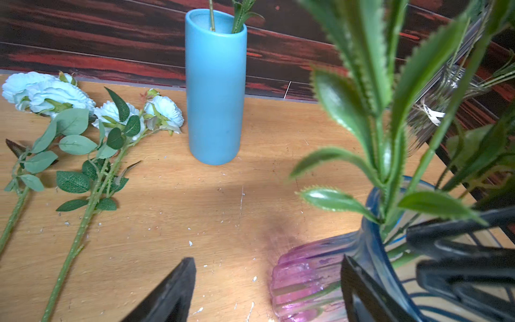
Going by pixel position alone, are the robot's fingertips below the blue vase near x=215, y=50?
yes
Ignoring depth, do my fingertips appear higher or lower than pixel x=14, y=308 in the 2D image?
higher
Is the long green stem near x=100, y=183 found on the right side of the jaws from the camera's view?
no
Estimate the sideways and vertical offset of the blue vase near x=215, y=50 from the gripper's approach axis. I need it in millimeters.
left 56 mm, up 102 mm
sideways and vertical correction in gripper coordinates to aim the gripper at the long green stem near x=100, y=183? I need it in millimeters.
left 247 mm, down 62 mm
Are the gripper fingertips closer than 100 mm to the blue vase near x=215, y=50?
no
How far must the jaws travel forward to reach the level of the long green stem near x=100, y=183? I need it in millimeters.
169 mm
